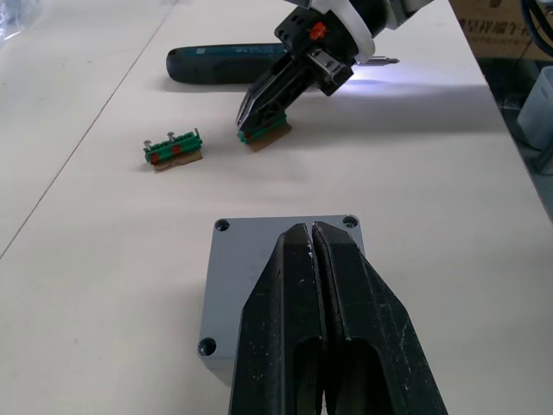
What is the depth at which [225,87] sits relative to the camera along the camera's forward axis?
0.36 metres

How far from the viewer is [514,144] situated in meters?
0.29

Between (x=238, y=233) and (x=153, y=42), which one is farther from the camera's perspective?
(x=153, y=42)

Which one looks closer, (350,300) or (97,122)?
(350,300)

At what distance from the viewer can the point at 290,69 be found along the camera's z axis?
264 mm

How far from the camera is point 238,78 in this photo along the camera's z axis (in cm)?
34.2

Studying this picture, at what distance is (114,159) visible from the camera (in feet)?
1.01

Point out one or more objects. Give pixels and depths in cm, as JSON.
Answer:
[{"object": "lid", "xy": [238, 281], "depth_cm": 16.4}, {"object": "electric screwdriver", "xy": [233, 61], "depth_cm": 32.8}]

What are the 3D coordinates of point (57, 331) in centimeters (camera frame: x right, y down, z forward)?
(-13.8, 7.8, 21.1)

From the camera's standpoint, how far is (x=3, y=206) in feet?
0.92

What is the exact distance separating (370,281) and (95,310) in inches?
8.24

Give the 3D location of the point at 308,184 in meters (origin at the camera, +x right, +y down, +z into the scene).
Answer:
(0.025, -0.018, 0.272)

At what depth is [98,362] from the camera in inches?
7.75

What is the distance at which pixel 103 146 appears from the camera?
0.32 metres

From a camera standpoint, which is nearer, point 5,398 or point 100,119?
point 5,398

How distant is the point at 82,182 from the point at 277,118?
178mm

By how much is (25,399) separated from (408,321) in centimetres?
22.4

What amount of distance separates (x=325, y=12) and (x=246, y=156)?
0.414 ft
